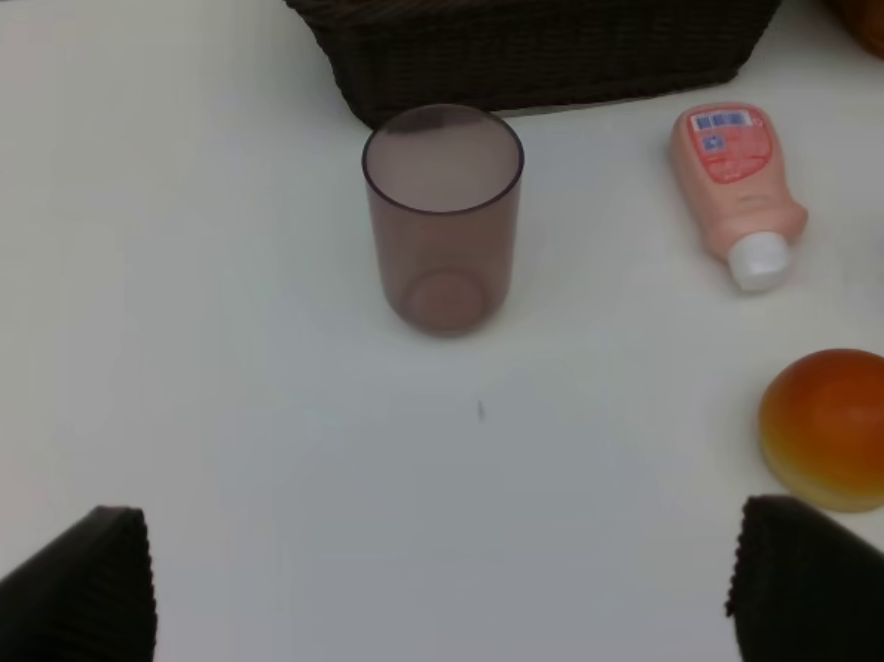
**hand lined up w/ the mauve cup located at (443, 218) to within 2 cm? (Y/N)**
N

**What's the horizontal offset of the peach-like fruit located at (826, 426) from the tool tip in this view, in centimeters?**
Right: 15.6 cm

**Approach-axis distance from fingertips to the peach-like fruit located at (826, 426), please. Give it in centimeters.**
20.1 cm

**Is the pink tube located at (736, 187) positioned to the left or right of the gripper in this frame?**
Right

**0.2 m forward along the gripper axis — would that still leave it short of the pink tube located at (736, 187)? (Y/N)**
Y

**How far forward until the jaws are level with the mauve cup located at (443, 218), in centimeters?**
24.2 cm

